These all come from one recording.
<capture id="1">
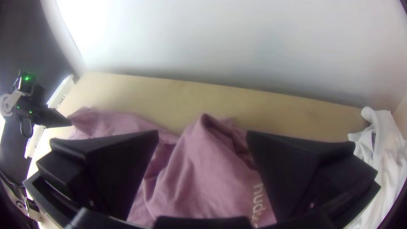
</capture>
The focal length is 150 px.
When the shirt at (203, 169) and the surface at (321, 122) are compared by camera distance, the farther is the surface at (321, 122).
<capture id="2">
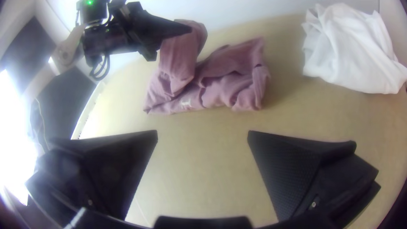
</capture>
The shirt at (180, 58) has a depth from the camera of 23 cm.
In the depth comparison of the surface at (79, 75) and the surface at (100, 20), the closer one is the surface at (100, 20).
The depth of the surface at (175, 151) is 24 cm.
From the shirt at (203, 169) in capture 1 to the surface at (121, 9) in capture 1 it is 51 cm.
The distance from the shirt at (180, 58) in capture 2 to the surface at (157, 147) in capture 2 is 18 cm.
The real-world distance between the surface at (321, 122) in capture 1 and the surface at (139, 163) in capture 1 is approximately 29 cm.
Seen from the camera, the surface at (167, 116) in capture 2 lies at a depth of 31 cm.
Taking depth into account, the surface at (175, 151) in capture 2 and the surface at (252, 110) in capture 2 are 15 cm apart.
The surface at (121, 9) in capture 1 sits 37 cm from the camera.
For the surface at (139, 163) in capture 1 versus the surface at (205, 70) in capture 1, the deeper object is the surface at (205, 70) in capture 1.
